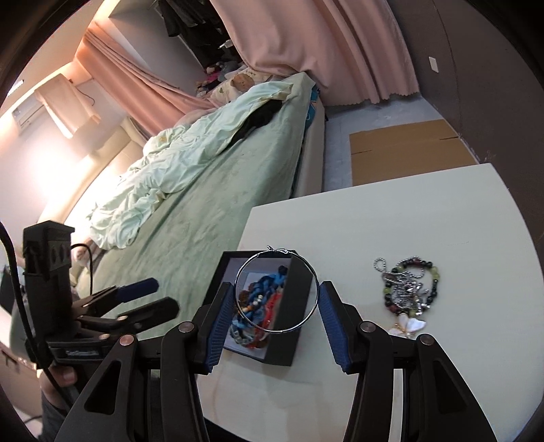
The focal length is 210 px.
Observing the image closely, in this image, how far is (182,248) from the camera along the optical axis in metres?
0.453

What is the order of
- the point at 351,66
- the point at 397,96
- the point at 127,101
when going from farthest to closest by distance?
the point at 127,101
the point at 397,96
the point at 351,66

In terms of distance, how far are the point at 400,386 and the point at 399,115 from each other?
1.532 meters

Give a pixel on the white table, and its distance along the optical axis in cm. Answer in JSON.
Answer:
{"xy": [408, 211], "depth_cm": 23.0}

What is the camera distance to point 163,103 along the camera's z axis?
5.170ft

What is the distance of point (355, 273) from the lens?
0.741ft

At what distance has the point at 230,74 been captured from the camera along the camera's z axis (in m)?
1.589

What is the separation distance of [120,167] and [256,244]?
2253 mm

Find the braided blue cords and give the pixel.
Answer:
(264,291)

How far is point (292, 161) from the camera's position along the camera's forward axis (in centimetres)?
62.3

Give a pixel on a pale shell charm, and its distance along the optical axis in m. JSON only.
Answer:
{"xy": [408, 325], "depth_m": 0.159}

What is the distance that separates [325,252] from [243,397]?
0.211 m

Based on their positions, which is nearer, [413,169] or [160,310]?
[160,310]

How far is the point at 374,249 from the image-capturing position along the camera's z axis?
0.229 metres

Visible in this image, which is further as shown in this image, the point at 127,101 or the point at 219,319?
the point at 127,101

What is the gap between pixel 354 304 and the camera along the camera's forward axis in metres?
0.205

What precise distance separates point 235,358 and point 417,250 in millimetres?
255

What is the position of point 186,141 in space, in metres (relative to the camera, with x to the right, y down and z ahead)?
(-0.528, -0.553, 1.085)

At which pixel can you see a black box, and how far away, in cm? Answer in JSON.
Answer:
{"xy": [289, 350], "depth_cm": 19.3}

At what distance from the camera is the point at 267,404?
17.4 centimetres

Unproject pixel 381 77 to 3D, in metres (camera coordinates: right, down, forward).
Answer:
(0.756, -1.115, 1.032)
